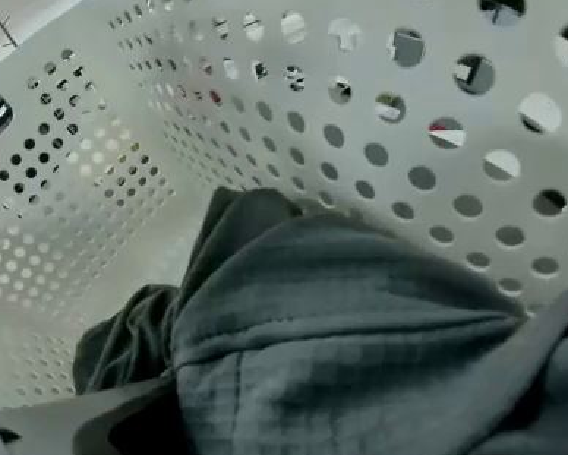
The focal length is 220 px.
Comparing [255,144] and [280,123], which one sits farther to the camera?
[255,144]

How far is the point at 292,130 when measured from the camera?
8.7 centimetres

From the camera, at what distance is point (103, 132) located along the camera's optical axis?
149mm

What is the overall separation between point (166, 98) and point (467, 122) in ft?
0.534

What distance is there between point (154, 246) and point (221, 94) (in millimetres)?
180

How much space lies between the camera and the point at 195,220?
232 millimetres

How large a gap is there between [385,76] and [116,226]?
23.5 centimetres

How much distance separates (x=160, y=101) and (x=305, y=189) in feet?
0.412

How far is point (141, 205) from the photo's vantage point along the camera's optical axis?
203mm

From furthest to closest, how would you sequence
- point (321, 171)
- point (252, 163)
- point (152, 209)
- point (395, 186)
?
point (152, 209), point (252, 163), point (321, 171), point (395, 186)

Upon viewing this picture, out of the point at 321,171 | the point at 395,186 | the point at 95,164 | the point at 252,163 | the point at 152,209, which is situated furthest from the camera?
the point at 152,209

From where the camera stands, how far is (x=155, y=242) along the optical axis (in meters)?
0.218

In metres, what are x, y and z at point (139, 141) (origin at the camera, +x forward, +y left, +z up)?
(0.176, 0.125, 0.081)

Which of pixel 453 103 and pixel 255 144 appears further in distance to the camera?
pixel 255 144

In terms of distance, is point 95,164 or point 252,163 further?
point 95,164

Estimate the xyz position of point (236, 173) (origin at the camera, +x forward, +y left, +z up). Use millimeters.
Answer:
(144, 31, 36)

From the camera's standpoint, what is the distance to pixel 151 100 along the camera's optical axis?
149 millimetres

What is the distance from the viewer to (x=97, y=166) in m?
0.155

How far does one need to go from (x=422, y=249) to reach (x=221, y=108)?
0.113 m

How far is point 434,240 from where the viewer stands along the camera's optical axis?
0.073m

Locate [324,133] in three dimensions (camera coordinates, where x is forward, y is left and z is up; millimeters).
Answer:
(78, -14, 33)

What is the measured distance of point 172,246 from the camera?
8.71 inches

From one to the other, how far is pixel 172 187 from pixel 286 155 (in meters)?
0.168
